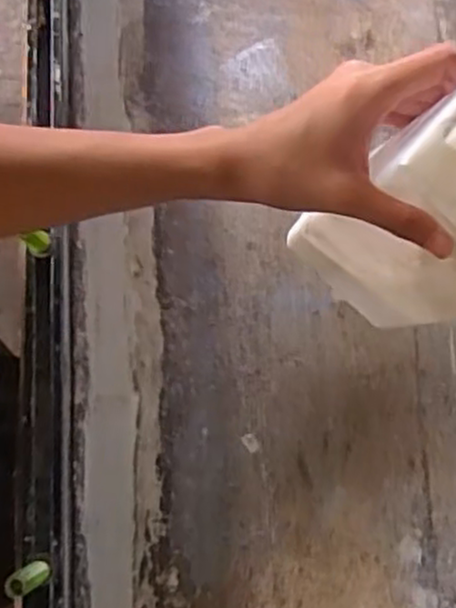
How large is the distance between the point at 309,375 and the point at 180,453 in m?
0.10

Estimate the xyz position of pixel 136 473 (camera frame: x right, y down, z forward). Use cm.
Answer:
(-6.3, 11.5, 50.9)

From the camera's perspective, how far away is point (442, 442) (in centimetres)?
50.5

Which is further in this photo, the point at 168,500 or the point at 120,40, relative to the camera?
the point at 120,40

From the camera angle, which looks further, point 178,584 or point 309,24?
point 309,24

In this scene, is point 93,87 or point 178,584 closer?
point 178,584

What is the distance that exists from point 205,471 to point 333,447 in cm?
8.9

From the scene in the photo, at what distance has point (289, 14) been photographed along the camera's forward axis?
579 millimetres

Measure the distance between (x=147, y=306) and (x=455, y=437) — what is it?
0.770 feet

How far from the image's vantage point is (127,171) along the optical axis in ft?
1.20

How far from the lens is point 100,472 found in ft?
1.68

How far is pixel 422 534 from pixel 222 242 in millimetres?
245

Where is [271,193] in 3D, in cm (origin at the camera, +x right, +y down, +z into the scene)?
(2.1, -5.4, 35.0)

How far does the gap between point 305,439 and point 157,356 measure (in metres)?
0.12

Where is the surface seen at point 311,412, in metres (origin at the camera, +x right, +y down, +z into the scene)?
(0.058, 0.075, 0.511)

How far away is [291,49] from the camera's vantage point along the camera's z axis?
0.57 meters

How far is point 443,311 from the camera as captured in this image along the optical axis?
1.304 feet

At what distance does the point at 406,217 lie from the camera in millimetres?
332

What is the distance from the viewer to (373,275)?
1.384ft

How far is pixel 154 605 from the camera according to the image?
49.1 cm

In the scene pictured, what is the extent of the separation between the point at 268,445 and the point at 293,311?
96 mm
